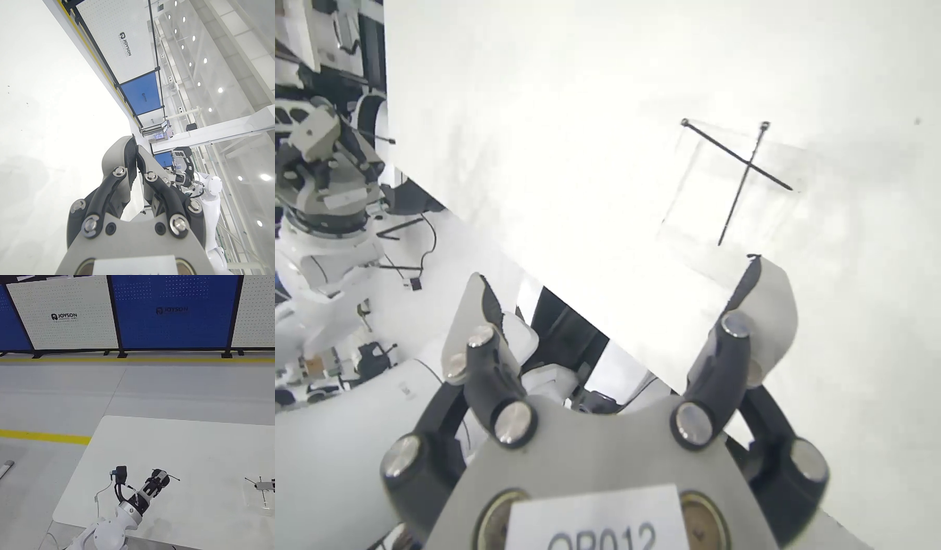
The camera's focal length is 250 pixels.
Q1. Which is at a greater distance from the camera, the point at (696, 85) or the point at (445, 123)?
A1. The point at (445, 123)

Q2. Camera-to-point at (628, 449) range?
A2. 5.5 centimetres

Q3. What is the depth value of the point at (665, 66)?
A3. 21.1 centimetres

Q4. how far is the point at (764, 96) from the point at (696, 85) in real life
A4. 5.5 centimetres

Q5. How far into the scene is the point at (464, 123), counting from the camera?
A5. 37.8 centimetres

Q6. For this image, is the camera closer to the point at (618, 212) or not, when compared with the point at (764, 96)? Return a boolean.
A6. False

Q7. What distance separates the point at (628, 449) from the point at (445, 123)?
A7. 54.8 centimetres

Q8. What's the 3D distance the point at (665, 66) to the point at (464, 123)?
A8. 33.9 centimetres

